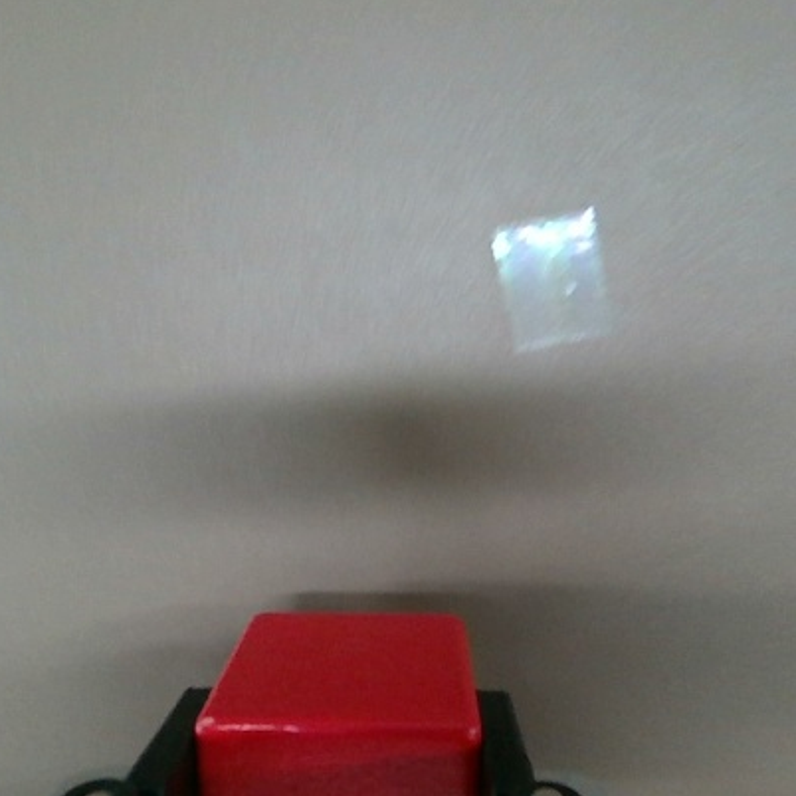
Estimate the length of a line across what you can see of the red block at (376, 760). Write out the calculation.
True span: about 4.8 cm
Edges: (199, 760), (478, 760)
Span in the image = 478 - 199 = 279 px
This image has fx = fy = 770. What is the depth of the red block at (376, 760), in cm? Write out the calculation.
Depth = focal length * true span / span in the image = 770 * 4.8 / 279 = 13.2 cm
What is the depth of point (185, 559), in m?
0.19
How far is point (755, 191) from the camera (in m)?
0.17
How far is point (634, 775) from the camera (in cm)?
19.4
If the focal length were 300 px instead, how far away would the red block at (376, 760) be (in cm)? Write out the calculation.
Depth = focal length * true span / span in the image = 300 * 4.8 / 279 = 5.2 cm
